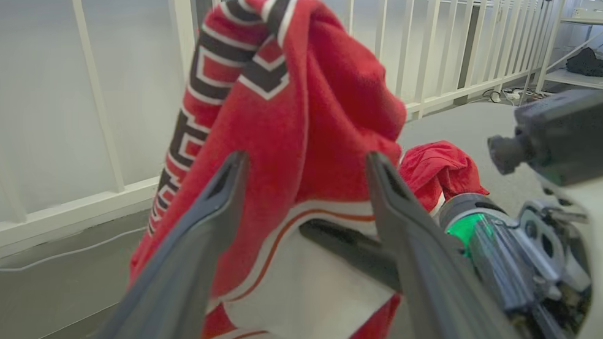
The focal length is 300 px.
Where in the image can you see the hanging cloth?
[303, 87]

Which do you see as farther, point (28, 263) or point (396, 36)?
point (396, 36)

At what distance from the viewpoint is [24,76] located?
669 mm

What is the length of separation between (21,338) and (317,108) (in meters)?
0.792

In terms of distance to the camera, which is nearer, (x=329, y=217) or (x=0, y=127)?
(x=329, y=217)

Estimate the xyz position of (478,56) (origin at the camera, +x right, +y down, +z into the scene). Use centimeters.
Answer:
(142.6, -91.0, 232.0)

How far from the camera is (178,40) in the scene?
0.662 metres

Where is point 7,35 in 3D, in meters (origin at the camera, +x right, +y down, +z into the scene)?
(-0.676, -0.304, 0.617)

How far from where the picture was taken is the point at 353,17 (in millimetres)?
1299

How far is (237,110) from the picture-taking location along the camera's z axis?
0.371ft

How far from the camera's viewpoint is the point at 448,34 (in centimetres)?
191.2

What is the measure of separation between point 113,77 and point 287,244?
87.6 cm

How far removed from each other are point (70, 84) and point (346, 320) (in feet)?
2.966

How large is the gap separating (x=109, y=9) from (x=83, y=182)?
1.599ft

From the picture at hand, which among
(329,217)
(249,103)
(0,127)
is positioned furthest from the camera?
(0,127)

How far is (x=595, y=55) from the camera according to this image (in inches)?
127.57

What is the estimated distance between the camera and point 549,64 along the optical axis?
3405 mm

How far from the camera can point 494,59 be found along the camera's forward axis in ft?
8.387
